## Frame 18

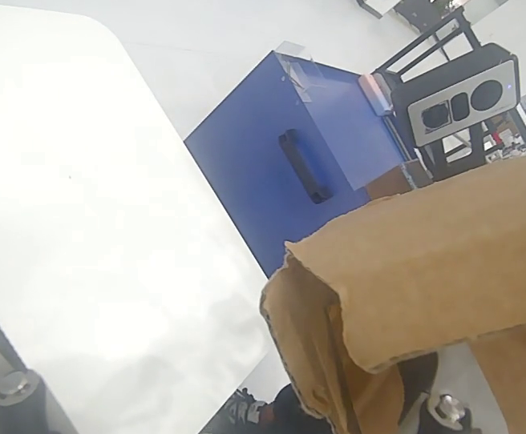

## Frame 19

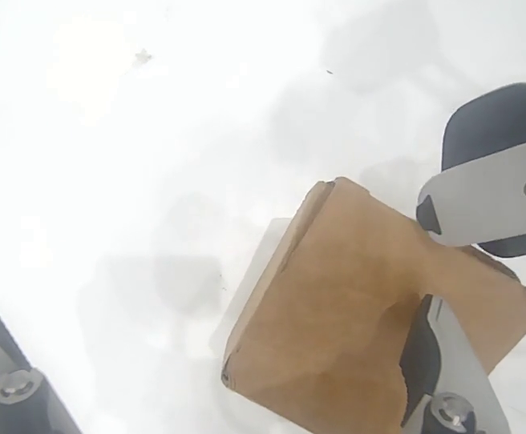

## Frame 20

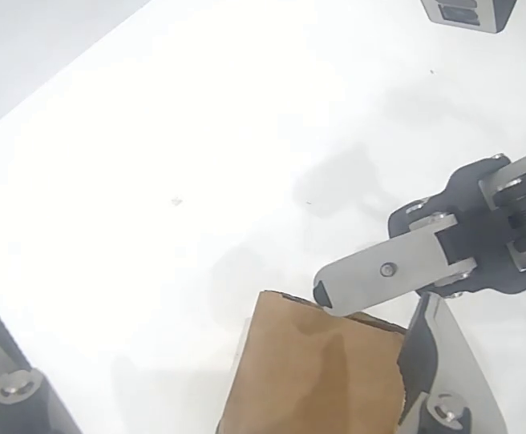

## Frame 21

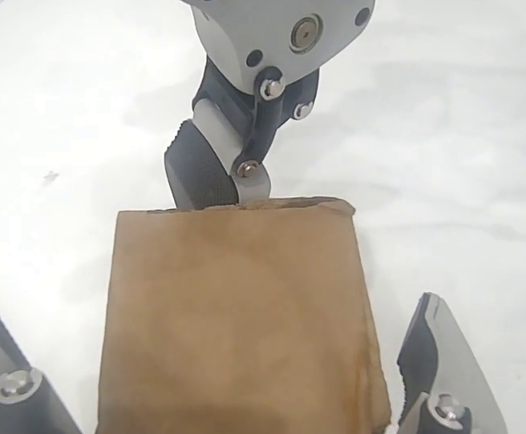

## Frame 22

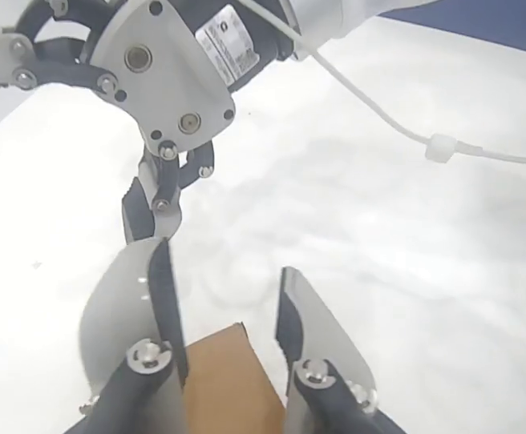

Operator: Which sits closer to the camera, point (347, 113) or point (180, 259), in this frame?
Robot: point (180, 259)
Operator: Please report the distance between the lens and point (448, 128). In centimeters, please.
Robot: 39
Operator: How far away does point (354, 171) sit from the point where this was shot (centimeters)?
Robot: 36
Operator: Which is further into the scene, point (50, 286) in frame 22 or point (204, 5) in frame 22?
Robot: point (50, 286) in frame 22
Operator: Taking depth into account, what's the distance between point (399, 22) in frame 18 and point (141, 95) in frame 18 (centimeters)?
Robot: 700
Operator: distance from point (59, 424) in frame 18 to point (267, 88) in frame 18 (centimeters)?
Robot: 71
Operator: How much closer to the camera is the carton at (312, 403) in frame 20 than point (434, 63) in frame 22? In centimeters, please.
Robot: 28
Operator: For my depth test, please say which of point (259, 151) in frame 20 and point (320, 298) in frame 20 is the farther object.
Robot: point (259, 151) in frame 20
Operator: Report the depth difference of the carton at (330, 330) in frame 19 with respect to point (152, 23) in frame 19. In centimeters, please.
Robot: -11
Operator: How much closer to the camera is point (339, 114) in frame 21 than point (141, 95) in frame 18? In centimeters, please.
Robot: 36
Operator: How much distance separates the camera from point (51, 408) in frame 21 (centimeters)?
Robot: 7
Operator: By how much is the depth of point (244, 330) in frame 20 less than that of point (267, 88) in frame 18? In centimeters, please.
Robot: 45
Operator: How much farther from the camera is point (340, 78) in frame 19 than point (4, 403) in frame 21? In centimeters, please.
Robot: 17
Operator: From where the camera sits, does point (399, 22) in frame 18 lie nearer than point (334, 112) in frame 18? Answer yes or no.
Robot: No.
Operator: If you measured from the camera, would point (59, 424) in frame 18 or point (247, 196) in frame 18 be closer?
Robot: point (59, 424) in frame 18
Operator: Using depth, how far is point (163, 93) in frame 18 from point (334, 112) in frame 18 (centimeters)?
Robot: 127
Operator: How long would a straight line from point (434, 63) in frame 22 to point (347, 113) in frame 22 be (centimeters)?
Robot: 13
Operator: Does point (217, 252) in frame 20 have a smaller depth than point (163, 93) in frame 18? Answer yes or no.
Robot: Yes.
